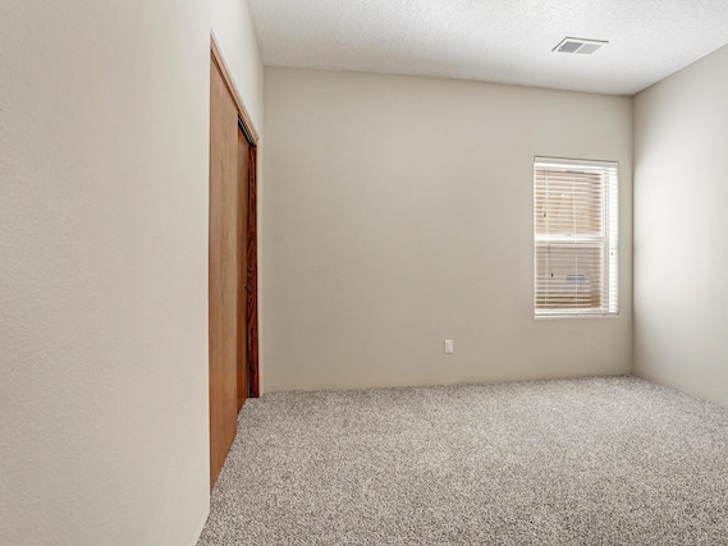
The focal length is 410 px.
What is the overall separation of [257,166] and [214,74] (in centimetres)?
126

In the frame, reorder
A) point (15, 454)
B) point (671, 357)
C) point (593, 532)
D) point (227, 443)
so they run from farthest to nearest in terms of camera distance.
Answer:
1. point (671, 357)
2. point (227, 443)
3. point (593, 532)
4. point (15, 454)

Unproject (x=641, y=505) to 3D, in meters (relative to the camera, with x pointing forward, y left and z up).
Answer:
(1.71, -1.20, -1.00)

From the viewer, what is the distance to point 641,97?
3723mm

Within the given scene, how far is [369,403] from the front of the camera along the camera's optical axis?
309 centimetres

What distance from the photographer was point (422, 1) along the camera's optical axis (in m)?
2.58

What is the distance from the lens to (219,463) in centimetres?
205

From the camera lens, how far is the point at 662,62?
3204 millimetres

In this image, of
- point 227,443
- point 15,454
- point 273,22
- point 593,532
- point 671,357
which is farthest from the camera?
point 671,357

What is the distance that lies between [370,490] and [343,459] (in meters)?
0.34

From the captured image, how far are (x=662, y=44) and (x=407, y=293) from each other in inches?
106

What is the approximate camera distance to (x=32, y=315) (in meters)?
0.66

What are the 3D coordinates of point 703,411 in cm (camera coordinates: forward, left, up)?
(288, -247, -101)

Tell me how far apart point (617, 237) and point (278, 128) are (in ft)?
10.8

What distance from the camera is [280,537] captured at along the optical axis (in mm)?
1561

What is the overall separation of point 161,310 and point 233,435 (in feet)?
4.82

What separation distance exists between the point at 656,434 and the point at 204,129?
9.98 ft

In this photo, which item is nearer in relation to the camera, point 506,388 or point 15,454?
point 15,454

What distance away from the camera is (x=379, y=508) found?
1.73 meters

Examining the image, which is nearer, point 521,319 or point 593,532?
point 593,532

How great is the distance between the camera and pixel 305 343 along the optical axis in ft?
11.2

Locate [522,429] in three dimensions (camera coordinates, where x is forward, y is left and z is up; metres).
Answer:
(2.57, -1.02, -1.00)

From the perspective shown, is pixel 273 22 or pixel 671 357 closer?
pixel 273 22
